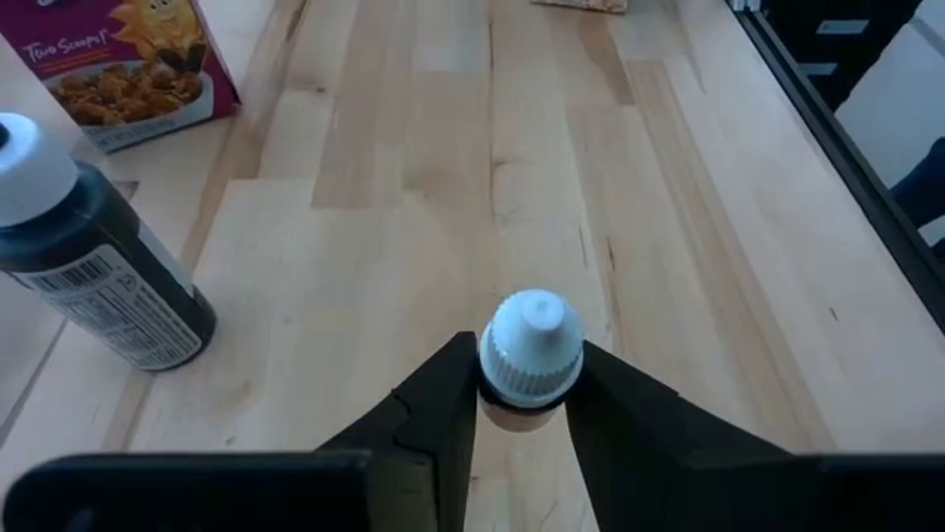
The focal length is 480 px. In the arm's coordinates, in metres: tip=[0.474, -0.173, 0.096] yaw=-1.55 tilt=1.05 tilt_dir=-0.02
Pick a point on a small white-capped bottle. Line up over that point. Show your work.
Small white-capped bottle: at (530, 350)
Where the gripper would land: (491, 461)
Error right in the picture ≈ -0.003 m
Error up in the picture ≈ -0.015 m (measured parallel to the ground, though from here the point appears above the landing spot)
Picture right, in the arm's axes = (cos(yaw), sin(yaw)) = (cos(-1.55), sin(-1.55)) = (0.021, -1.000)
Picture up, in the arm's axes = (-sin(yaw), cos(yaw)) = (1.000, 0.021)
Move = error right × picture right + error up × picture up = -0.003 × (0.021, -1.000) + (-0.015) × (1.000, 0.021) = (-0.015, 0.003) m
Goal = tip + move = (0.474, -0.173) + (-0.015, 0.003) = (0.459, -0.170) m
Length of the move = √((-0.015)² + 0.003²) = 0.015 m
Already lined up (within 0.02 m)? 0.015 < 0.02, so yes
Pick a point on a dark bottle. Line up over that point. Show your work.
Dark bottle: at (96, 253)
Where the gripper would land: (491, 461)
Error right in the picture ≈ -0.116 m
Error up in the picture ≈ 0.032 m
Picture right, in the arm's axes = (cos(yaw), sin(yaw)) = (cos(-1.55), sin(-1.55)) = (0.021, -1.000)
Picture up, in the arm's axes = (-sin(yaw), cos(yaw)) = (1.000, 0.021)
Move = error right × picture right + error up × picture up = -0.116 × (0.021, -1.000) + 0.032 × (1.000, 0.021) = (0.030, 0.117) m
Goal = tip + move = (0.474, -0.173) + (0.030, 0.117) = (0.504, -0.056) m
Length of the move = √(0.030² + 0.117²) = 0.121 m
Already lined up (within 0.02 m)? 0.121 ≥ 0.02, so no
